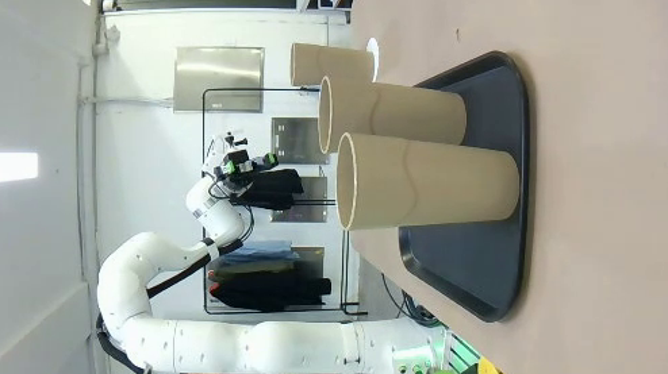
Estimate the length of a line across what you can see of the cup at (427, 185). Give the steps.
Actual span ≈ 7.1 cm
Edge pixels: (427, 142), (427, 223)
Span in the image = 223 - 142 = 81 px
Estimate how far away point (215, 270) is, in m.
4.14
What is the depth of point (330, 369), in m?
0.95
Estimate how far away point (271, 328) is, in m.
0.93
